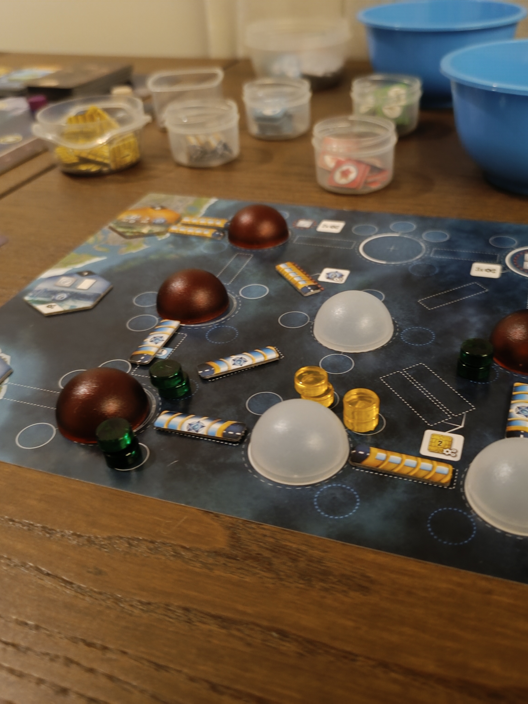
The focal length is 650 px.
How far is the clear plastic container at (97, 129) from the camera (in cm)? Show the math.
Edges: (32, 125), (145, 125)
Physical size: about 7.3 cm
Size in pixels = 145 - 32 = 113 px
Distance from the camera = focal length * physical size / size in pixels = 650 * 7.3 / 113 = 42.0 cm
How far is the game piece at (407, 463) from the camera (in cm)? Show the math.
Edges: (350, 454), (453, 476)
Physical size: about 3.2 cm
Size in pixels = sqrt((453 - 350)^2 + (476 - 454)^2) = 105 px
Distance from the camera = focal length * physical size / size in pixels = 650 * 3.2 / 105 = 19.8 cm
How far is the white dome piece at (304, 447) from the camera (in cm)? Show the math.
Edges: (248, 445), (349, 445)
Physical size: about 3.2 cm
Size in pixels = 349 - 248 = 101 px
Distance from the camera = focal length * physical size / size in pixels = 650 * 3.2 / 101 = 20.6 cm
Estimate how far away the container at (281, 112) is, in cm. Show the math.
Edges: (244, 108), (310, 108)
Physical size: about 4.7 cm
Size in pixels = 310 - 244 = 66 px
Distance from the camera = focal length * physical size / size in pixels = 650 * 4.7 / 66 = 46.3 cm
